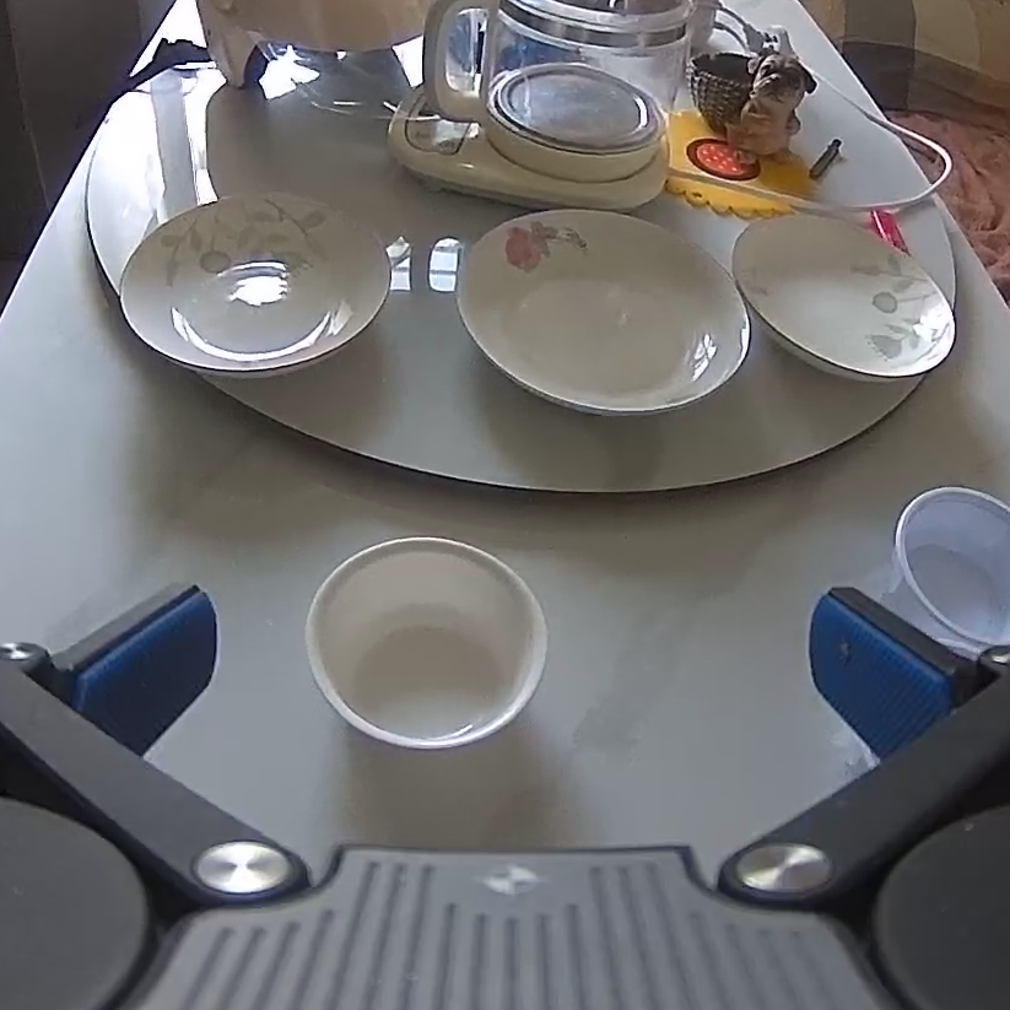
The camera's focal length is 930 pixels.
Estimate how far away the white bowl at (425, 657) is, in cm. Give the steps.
Real size: about 12.2 cm
Opposite edges: (306, 644), (546, 644)
Apparent size = 546 - 306 = 240 px
Distance = focal length * real size / apparent size = 930 * 12.2 / 240 = 47.3 cm
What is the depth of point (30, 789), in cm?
7.5
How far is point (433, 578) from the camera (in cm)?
50.3
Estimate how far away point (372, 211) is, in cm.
72.3
